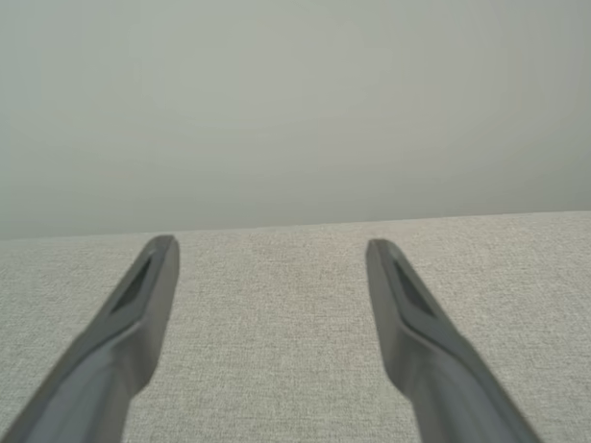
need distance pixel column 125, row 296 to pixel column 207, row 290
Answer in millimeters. Roughly 284 mm in a straight line.
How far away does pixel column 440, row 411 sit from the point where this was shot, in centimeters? Somewhere near 7.4 cm.
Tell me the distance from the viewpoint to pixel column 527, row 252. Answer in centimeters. 39.7 cm from the camera.
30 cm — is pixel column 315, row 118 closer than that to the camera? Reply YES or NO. NO
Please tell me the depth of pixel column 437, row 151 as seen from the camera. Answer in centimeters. Depth: 61.5 cm.
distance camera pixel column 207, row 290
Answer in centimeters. Looks like 36.7 cm.
